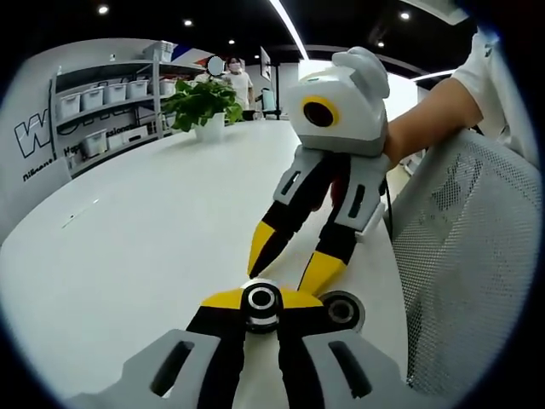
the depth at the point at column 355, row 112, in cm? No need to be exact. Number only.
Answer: 10
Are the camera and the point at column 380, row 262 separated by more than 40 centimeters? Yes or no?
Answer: no
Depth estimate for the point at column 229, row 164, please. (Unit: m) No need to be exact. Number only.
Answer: 0.43
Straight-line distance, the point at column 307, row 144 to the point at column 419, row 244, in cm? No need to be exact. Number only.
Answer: 18
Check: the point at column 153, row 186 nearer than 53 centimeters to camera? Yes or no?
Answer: yes
